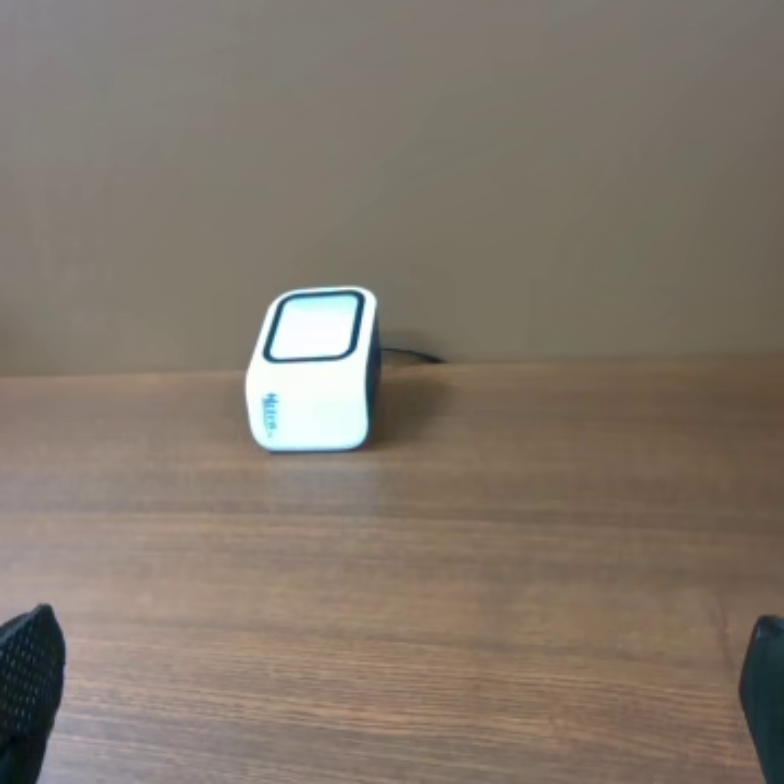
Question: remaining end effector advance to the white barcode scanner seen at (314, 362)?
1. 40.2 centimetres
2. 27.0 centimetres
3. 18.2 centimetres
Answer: 1.

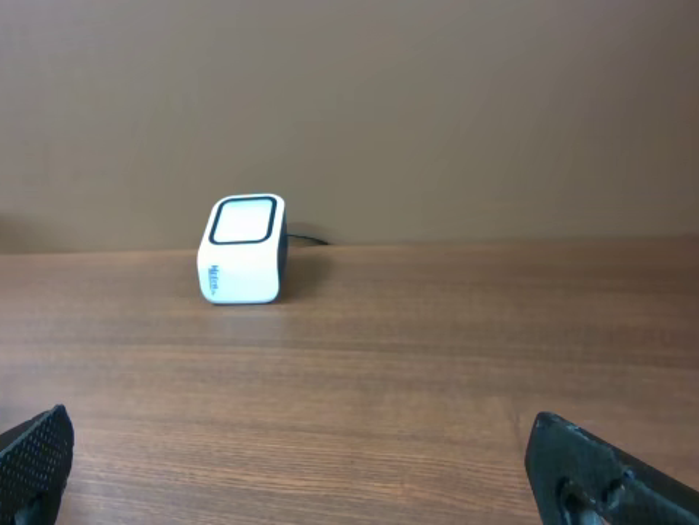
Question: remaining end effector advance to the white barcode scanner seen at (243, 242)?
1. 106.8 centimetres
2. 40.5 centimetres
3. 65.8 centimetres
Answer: 2.

